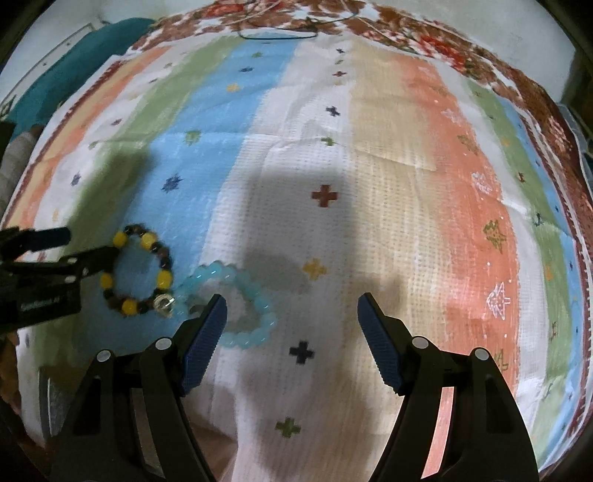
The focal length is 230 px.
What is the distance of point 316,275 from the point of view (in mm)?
154

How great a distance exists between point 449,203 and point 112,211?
0.333 m

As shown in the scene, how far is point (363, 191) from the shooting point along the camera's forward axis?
0.586 ft

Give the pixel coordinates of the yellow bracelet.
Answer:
(138, 270)

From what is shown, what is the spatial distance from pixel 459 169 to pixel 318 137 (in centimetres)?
16.3

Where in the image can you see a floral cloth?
(426, 41)

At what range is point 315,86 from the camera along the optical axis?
239mm

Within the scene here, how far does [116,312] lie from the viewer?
139 mm

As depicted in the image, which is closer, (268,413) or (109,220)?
(268,413)

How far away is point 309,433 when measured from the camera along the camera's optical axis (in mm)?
111

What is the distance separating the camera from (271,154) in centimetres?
19.3

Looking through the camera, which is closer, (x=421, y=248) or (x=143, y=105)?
(x=421, y=248)

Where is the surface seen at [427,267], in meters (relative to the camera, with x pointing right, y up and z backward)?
(0.103, -0.019, -0.158)

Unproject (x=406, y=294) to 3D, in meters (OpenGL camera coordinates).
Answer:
(0.081, -0.038, -0.150)

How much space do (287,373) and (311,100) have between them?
265mm

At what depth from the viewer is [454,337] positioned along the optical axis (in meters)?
0.138

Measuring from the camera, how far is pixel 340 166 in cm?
18.7

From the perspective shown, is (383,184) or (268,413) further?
(383,184)

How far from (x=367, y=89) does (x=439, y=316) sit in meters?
0.283

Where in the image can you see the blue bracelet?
[252, 308]
